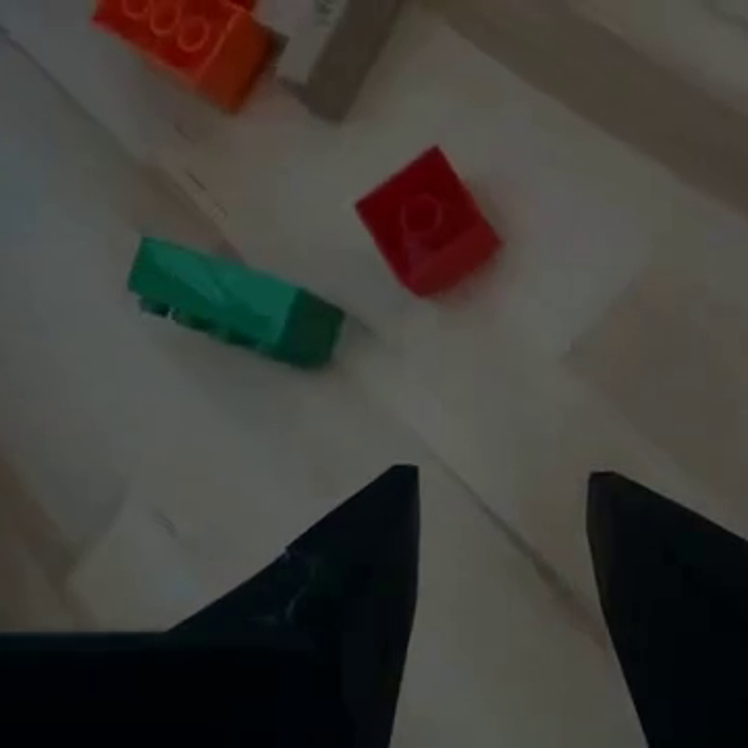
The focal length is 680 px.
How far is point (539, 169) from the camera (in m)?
0.218
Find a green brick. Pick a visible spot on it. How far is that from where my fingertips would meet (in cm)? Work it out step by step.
Where the fingertips would meet: pixel (512, 492), depth ≈ 10.9 cm
Green brick: pixel (221, 298), depth ≈ 20.8 cm
Forward = object depth − fingertip depth = 20.8 − 10.9 = 9.9 cm
Right of the fingertips ≈ -8.0 cm
Down from the fingertips ≈ -4.3 cm
Straight-line distance = √(forward² + right² + down²) = √(9.9² + (-8.0)² + (-4.3)²) = 13.4 cm
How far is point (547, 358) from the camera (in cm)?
20.9
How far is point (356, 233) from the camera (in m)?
0.235
